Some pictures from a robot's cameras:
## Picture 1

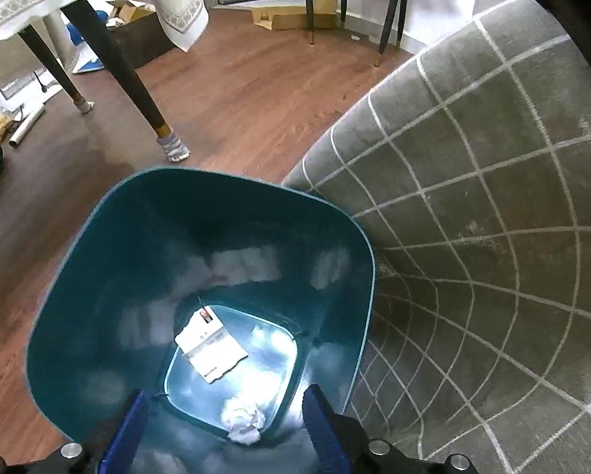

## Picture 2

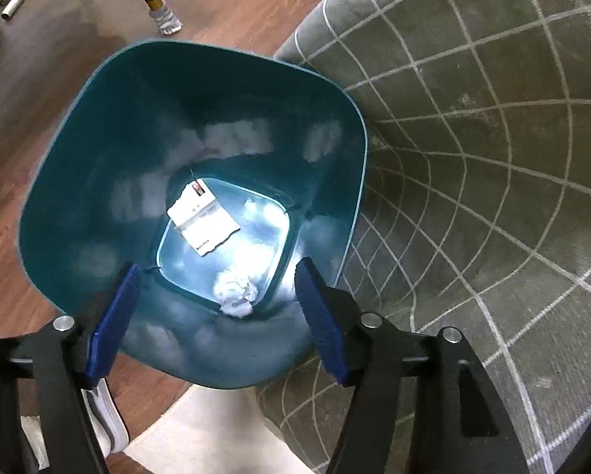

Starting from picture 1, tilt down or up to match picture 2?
down

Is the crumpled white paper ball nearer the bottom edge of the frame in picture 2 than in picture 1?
no

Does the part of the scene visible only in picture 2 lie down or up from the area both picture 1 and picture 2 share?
down

